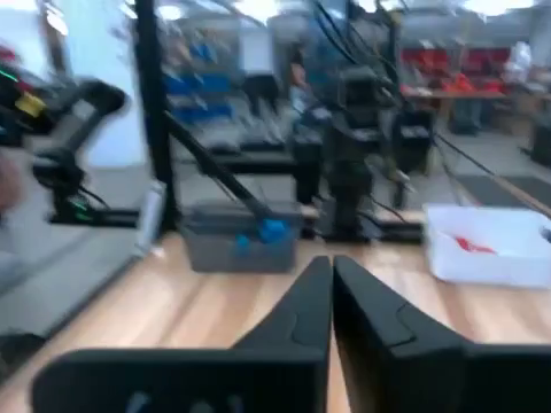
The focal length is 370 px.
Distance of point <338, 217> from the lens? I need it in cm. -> Roughly 70 cm from the viewpoint.
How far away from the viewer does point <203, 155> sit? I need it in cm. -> About 71 cm from the camera.
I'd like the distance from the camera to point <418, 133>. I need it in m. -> Maybe 0.49 m.
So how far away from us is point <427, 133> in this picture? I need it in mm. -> It's roughly 495 mm from the lens.
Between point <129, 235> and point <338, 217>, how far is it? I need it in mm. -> Somewhere around 397 mm.
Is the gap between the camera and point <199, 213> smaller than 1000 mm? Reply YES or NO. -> YES
